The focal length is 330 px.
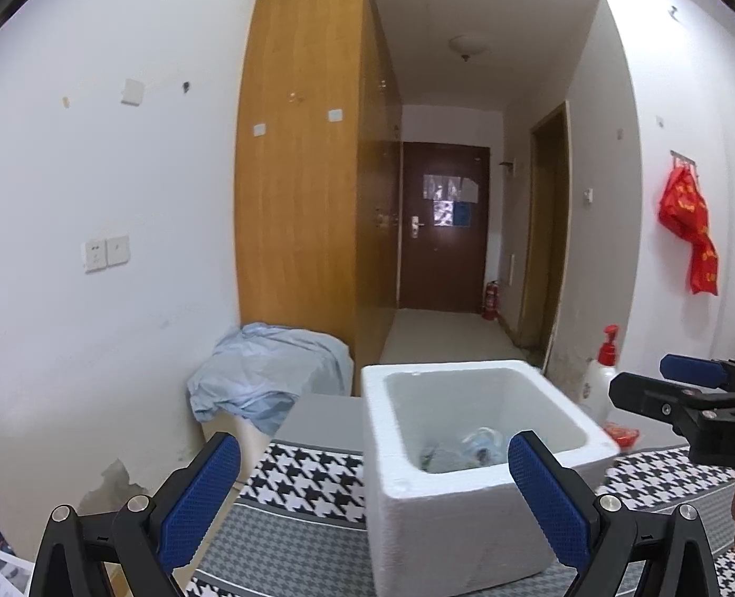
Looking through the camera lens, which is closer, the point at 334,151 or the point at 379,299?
the point at 334,151

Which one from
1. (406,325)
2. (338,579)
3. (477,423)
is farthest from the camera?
(406,325)

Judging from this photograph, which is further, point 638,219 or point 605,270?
point 605,270

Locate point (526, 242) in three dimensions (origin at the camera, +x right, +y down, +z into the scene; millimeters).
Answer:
(1438, -548, 2685)

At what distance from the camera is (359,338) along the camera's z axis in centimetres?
159.5

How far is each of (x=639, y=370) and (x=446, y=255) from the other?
279.9 cm

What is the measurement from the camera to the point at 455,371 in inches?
12.02

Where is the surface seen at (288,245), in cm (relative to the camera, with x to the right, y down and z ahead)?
(-35.6, -24.5, 142.9)

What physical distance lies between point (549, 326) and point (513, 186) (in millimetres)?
1628

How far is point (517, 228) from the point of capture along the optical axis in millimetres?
2989

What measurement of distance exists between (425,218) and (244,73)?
2.802 meters

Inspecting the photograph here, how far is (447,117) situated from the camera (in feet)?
11.261

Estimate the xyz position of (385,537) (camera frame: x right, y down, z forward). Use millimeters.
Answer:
(10, 142, 157)

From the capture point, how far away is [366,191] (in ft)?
5.129

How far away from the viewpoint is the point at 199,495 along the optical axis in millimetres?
74

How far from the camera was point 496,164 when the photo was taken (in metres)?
3.448

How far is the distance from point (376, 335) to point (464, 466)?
6.384 ft

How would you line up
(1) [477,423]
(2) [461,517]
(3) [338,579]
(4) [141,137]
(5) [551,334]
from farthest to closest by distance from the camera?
(5) [551,334] → (4) [141,137] → (1) [477,423] → (3) [338,579] → (2) [461,517]

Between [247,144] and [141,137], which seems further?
[247,144]

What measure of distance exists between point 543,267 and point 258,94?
2.524 m

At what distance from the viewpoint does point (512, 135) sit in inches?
119.13

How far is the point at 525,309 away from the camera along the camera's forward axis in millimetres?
2695

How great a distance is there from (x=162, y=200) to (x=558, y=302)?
90.82 inches
